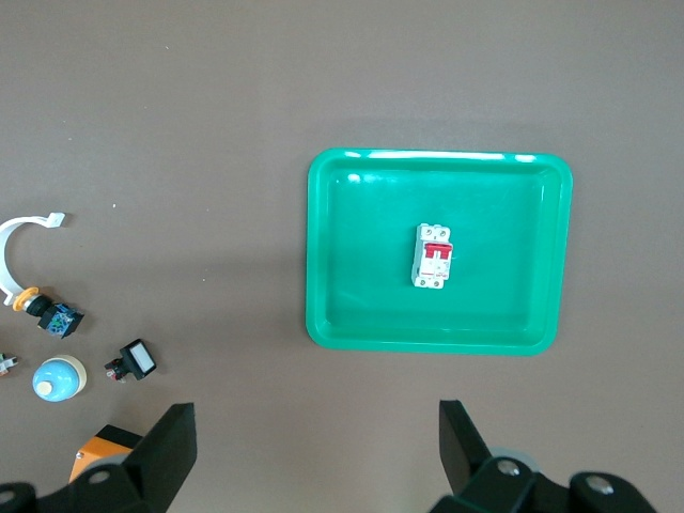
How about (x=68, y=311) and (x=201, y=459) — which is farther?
(x=201, y=459)

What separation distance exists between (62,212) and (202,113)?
0.24 meters

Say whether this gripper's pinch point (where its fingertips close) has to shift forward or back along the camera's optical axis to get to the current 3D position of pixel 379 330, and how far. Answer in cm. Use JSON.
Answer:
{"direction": "forward", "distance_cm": 40.9}

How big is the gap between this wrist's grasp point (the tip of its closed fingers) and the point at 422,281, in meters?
0.38

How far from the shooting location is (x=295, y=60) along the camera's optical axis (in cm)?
53.0

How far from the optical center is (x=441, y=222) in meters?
0.56

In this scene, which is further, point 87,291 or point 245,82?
point 87,291

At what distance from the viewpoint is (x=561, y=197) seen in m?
0.52

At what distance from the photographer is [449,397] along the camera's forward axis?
59.0 cm

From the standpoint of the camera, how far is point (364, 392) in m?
0.59

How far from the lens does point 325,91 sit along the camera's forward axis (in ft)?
1.75

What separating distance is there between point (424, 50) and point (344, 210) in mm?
226

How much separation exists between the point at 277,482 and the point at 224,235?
37.9 cm

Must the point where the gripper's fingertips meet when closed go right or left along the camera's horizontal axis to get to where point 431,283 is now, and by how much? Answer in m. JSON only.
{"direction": "right", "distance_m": 0.118}

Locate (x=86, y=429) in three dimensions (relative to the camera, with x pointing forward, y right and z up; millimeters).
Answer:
(619, -391, -258)

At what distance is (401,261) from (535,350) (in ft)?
0.70

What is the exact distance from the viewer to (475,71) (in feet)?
1.72

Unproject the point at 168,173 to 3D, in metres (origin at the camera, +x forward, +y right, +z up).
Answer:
(0.557, -0.238, 0.114)

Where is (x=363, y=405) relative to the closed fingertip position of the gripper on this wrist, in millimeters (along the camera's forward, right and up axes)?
(433, 39, -153)

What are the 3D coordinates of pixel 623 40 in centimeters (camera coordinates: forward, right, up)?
(51.3, 34.9, 27.3)

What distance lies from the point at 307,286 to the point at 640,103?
490 millimetres

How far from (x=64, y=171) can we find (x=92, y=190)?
4.5 centimetres

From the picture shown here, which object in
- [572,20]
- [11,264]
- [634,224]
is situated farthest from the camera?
[11,264]

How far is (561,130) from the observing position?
53.1 cm

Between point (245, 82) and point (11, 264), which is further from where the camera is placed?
point (11, 264)

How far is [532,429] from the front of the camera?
593mm

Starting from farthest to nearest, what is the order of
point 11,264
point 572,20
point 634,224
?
point 11,264, point 634,224, point 572,20
